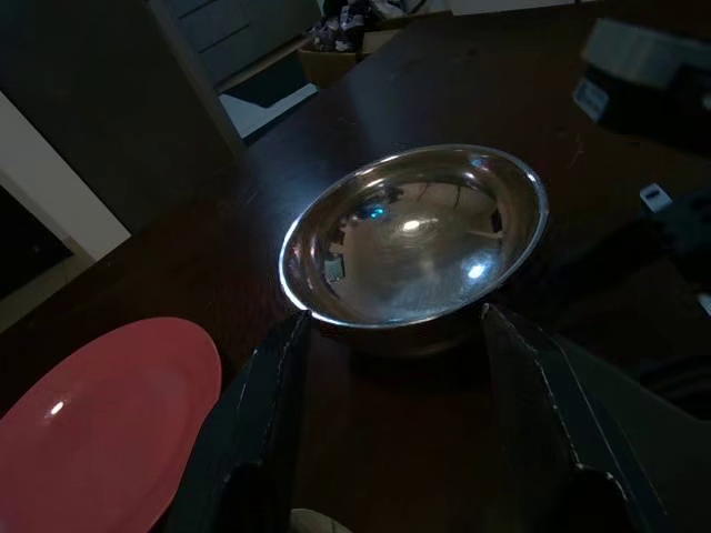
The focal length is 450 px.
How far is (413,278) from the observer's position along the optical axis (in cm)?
30.4

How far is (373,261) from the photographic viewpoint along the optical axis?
320mm

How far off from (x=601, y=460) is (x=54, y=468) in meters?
0.366

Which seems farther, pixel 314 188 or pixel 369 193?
pixel 314 188

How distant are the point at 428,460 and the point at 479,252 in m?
0.133

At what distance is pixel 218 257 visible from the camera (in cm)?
44.7

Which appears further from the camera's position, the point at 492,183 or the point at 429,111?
the point at 429,111

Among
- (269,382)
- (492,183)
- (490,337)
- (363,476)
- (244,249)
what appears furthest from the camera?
(244,249)

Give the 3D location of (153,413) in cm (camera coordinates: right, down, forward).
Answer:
(-14.4, 10.5, 32.1)

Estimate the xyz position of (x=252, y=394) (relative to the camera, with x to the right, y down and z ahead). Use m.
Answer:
(-0.018, 0.022, 0.077)

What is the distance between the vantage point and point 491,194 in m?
0.308

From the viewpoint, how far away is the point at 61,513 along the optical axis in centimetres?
28.4

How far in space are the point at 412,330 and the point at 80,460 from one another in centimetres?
25.4

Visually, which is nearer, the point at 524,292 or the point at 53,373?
the point at 524,292

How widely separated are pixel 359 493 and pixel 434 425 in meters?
0.051

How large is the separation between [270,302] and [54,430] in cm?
18.3

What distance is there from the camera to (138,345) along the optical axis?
373mm

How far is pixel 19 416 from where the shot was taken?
1.154ft

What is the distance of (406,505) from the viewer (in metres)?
0.217

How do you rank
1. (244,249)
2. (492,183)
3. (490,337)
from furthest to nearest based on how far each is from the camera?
(244,249) → (492,183) → (490,337)

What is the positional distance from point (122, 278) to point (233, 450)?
0.475 meters

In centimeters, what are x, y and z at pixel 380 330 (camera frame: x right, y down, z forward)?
(1.1, 3.4, 23.5)

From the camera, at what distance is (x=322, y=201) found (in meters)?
0.347
